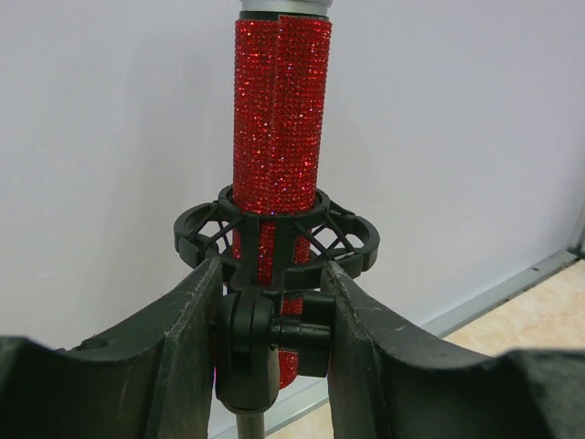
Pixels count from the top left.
Roughly how far is point (40,329) from point (497,155) in the actual scene? Answer: 47.1 cm
Point (171,141) and point (497,219): distance? Answer: 43.6 cm
What's the extra depth of point (497,155) beyond point (30,177)? Answer: 23.6 cm
More than 10 cm between the camera and point (40,329)? Reply YES or NO. Answer: YES
i need the depth for point (111,57) Answer: 21.5 cm
Camera-to-point (497,219) range? Answer: 52.0 cm
camera to point (45,82) distance pls Answer: 20.3 cm
